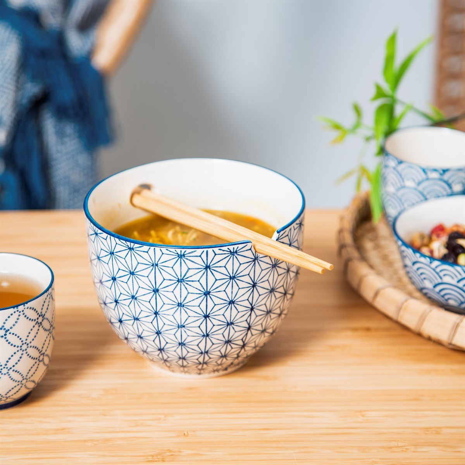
Prompt: What is the maximum extent of the blue rim of bowl at (174, 246)?
(1) 0.252 metres
(2) 0.141 metres
Response: 2

Prompt: Any idea how wide the blue and white ceramic bowl at (193, 279) is?
(1) 0.102 metres
(2) 0.072 metres
(3) 0.051 metres
(4) 0.143 metres
Response: 4

Prompt: Can you estimate how wide the bamboo plant actually is?
(1) 0.094 metres
(2) 0.162 metres
Response: 2

Prompt: Of the bamboo chopstick at (223, 228) and the bamboo plant, which has the smaller depth?
(1) the bamboo plant
(2) the bamboo chopstick
Response: 2

